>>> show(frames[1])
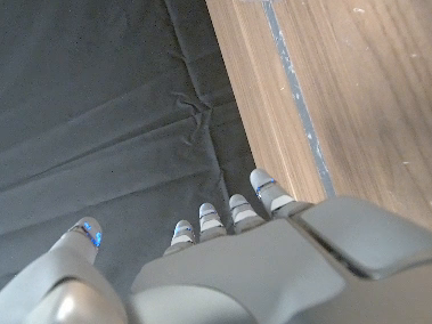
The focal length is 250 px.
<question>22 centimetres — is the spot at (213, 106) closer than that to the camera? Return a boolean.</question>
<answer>false</answer>
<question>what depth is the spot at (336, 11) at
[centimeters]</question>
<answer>18.1</answer>
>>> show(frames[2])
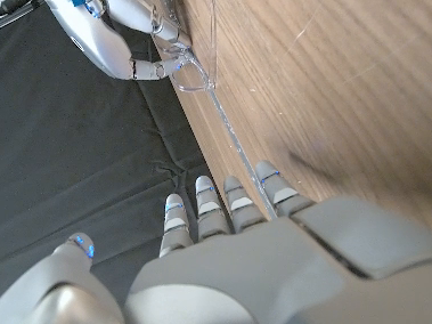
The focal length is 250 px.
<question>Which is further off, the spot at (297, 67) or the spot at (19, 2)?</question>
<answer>spot at (19, 2)</answer>
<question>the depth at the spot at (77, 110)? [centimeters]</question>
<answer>66.0</answer>
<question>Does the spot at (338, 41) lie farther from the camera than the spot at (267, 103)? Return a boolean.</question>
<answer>false</answer>
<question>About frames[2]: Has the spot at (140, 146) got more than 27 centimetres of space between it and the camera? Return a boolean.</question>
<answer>true</answer>
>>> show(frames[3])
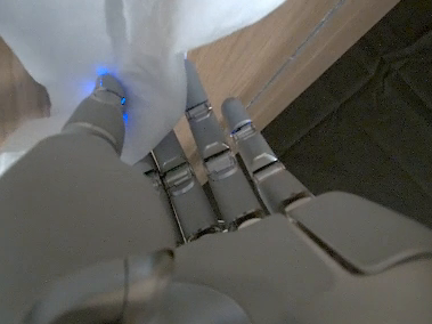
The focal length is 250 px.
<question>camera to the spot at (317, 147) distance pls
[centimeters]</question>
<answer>69.6</answer>
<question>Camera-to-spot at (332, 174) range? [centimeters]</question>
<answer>69.4</answer>
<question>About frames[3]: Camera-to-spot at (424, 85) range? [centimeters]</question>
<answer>53.7</answer>
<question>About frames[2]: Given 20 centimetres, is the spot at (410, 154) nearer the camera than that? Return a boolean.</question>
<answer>true</answer>
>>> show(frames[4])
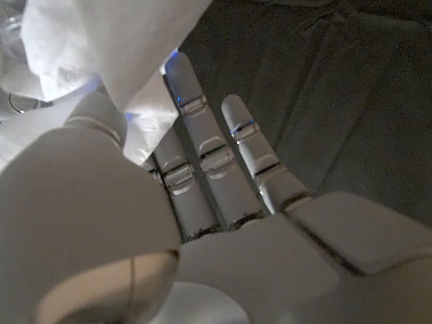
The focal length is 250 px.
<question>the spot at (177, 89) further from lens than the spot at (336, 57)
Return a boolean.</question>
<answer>false</answer>
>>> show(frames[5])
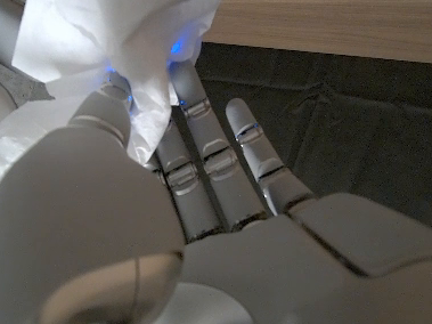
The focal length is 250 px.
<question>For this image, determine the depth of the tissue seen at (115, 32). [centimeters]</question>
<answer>10.2</answer>
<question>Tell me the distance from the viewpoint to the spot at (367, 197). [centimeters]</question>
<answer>51.2</answer>
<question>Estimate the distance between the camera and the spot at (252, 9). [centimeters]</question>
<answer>48.0</answer>
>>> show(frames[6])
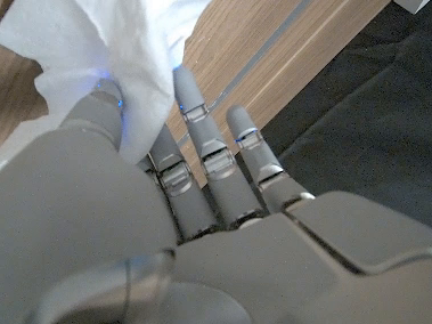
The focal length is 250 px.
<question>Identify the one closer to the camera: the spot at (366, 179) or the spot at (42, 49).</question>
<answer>spot at (42, 49)</answer>
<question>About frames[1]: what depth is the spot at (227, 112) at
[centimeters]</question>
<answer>53.5</answer>
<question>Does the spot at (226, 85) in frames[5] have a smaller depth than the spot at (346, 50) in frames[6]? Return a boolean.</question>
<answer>false</answer>
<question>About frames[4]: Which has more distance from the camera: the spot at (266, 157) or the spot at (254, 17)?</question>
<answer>spot at (254, 17)</answer>
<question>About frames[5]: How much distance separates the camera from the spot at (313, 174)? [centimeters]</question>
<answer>55.4</answer>
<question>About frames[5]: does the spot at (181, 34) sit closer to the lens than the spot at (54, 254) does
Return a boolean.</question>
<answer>false</answer>
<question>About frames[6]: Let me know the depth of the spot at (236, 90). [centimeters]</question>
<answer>36.5</answer>
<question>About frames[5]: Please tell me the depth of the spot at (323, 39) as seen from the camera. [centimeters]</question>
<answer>51.8</answer>
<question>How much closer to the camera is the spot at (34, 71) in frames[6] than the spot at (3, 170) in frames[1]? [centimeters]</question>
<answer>36.6</answer>
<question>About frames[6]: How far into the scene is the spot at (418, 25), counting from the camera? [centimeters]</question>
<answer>51.0</answer>
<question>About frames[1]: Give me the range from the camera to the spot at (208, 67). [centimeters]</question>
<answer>55.0</answer>
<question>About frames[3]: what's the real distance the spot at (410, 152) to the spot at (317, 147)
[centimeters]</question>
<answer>17.5</answer>
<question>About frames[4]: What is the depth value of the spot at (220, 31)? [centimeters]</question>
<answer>60.5</answer>
